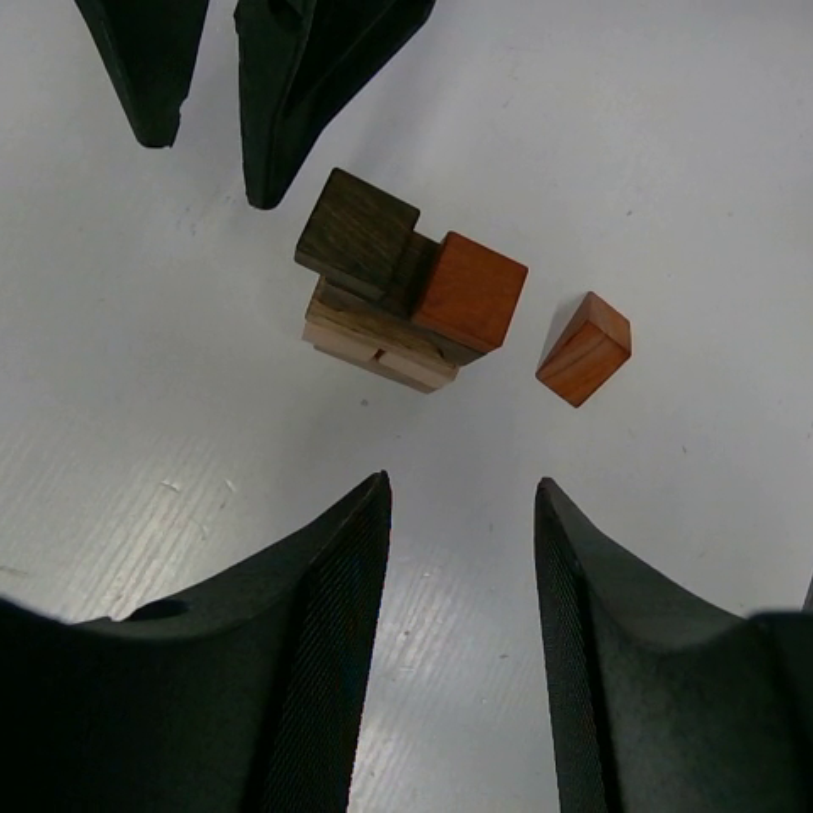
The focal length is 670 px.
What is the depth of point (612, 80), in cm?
37.8
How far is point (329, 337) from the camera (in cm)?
27.1
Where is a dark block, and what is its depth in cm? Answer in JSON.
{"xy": [358, 232], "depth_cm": 20.3}
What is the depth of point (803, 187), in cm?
41.5
